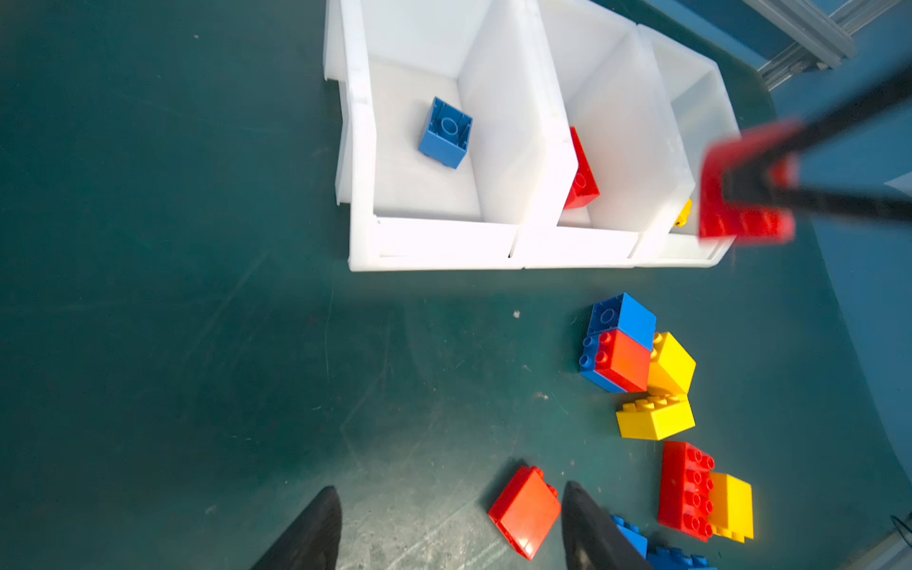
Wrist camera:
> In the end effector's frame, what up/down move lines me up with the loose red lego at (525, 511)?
Down: 4.4in.
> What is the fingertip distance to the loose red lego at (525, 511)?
About 5.4in.
